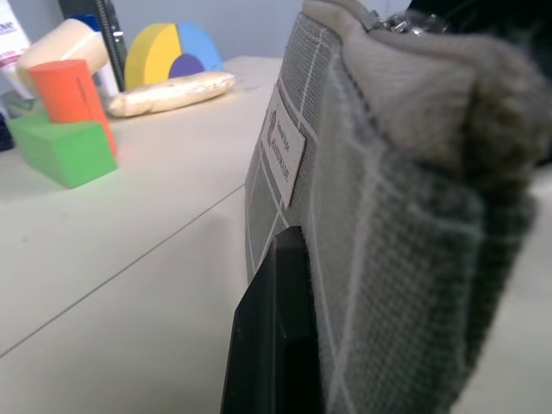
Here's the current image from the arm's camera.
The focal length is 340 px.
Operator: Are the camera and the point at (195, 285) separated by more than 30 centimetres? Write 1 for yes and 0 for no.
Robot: 0
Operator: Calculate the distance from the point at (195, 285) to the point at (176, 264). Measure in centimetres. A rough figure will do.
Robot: 3
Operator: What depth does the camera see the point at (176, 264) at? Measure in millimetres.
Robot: 227
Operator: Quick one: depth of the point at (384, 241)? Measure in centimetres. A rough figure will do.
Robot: 6
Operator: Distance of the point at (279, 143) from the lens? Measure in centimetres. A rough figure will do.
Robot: 13
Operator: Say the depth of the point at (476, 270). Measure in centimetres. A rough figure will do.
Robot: 6
